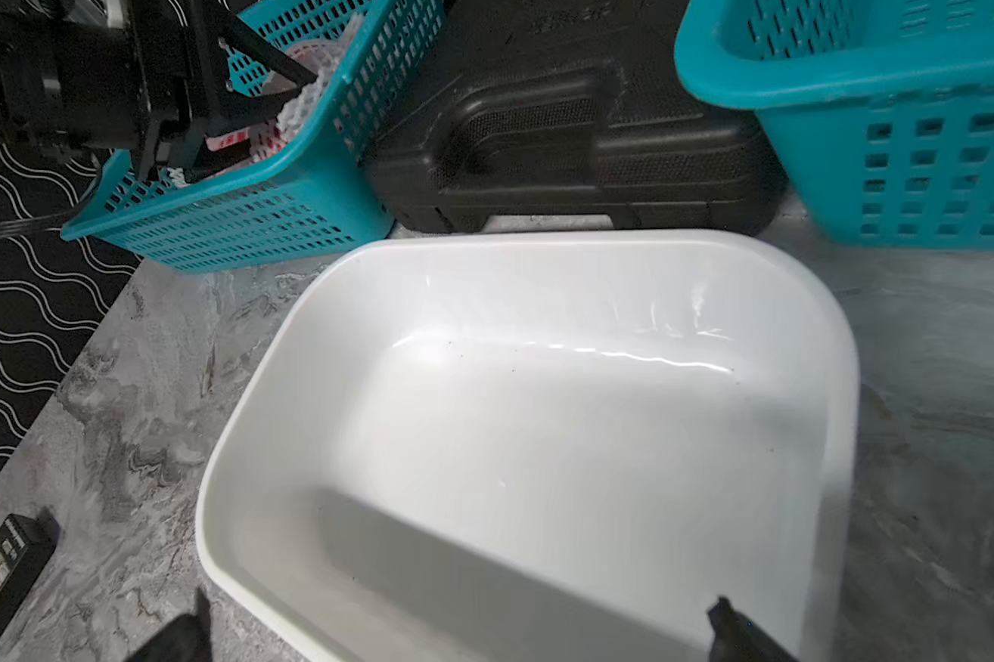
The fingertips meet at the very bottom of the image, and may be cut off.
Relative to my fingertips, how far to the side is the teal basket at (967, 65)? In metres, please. 0.106 m right.
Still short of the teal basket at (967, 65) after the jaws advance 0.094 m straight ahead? No.
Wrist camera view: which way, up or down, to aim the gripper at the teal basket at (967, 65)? Up.
